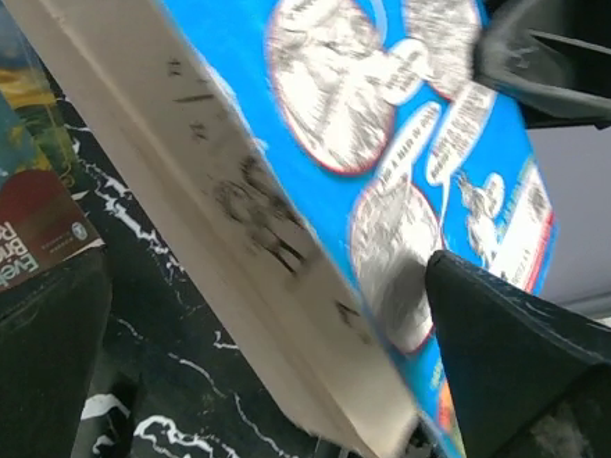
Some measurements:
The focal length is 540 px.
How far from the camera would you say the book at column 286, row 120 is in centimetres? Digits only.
12.4

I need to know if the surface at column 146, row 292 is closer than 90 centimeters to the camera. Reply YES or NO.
YES

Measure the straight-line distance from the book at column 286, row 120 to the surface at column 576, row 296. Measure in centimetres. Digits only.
78.1

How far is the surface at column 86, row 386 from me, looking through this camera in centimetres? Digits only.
13.0

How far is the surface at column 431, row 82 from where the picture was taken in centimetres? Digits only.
16.7

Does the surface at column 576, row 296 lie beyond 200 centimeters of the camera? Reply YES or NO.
NO

